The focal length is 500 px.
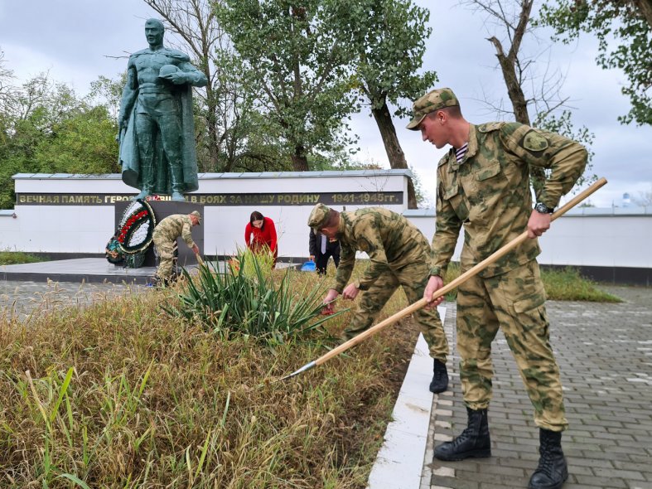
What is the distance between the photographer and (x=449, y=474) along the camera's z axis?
2880mm

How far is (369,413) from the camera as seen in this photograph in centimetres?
350

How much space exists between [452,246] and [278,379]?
1458 millimetres

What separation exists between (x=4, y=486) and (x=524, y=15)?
19.6m

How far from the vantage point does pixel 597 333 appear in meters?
7.16

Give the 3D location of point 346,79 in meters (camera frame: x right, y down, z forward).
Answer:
(0.79, -6.30, 19.16)

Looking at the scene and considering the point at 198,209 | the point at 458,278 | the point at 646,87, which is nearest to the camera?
the point at 458,278

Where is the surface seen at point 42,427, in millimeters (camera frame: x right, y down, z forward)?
(-1367, 881, 2420)

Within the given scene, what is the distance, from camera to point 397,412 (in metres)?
3.56

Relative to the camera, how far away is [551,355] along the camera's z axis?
9.18 ft

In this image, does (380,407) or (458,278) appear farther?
(380,407)

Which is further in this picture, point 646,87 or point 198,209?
point 646,87

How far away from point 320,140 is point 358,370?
17.2 m

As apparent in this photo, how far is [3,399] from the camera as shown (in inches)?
106

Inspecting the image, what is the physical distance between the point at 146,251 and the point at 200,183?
679 cm

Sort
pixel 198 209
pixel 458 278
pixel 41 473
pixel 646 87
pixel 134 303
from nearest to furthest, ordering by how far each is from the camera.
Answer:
pixel 41 473 → pixel 458 278 → pixel 134 303 → pixel 198 209 → pixel 646 87

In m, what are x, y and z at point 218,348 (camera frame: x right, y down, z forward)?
(-0.76, 0.74, 3.55)

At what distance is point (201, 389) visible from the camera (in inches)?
114

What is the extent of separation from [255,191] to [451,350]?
11776 millimetres

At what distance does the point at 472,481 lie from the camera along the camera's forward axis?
2.78 m

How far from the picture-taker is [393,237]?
4.38m

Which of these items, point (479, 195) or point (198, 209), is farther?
point (198, 209)

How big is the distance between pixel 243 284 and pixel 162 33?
9016 mm
